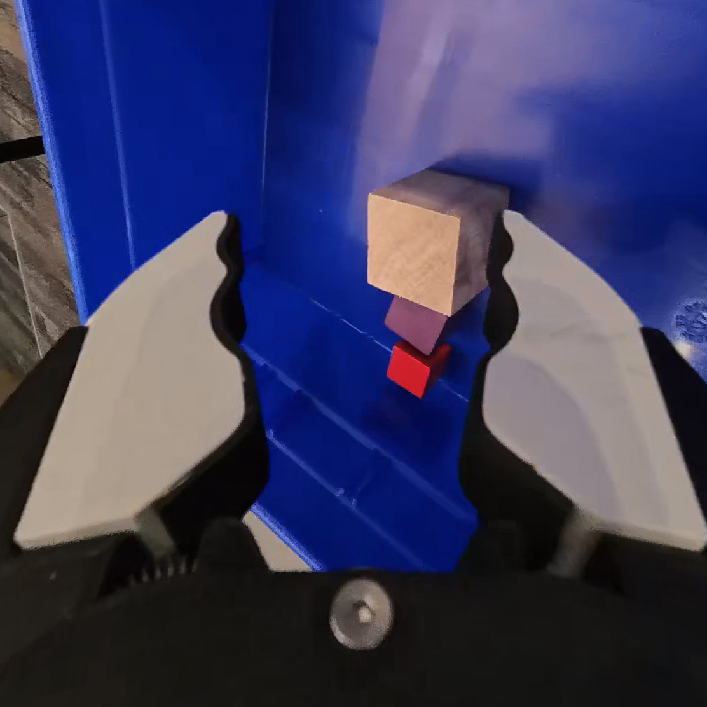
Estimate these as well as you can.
### Given the spot at pixel (552, 565) and the spot at pixel (560, 174), return the one closer to the camera.
The spot at pixel (552, 565).

### What depth would a depth sensor at the camera report for the spot at pixel (641, 288)?
About 17.6 centimeters.

### Which of the spot at pixel (350, 184) and the spot at pixel (226, 429) is the camera farther from?
The spot at pixel (350, 184).

### Please estimate how far the spot at pixel (552, 565) lies from the spot at pixel (408, 501).
About 15.6 centimeters.

### Looking at this photo, what's the depth of the spot at pixel (408, 501)?
About 22.5 centimeters.

### what is distance of the spot at pixel (668, 149) to the camera
About 14.7 centimeters.

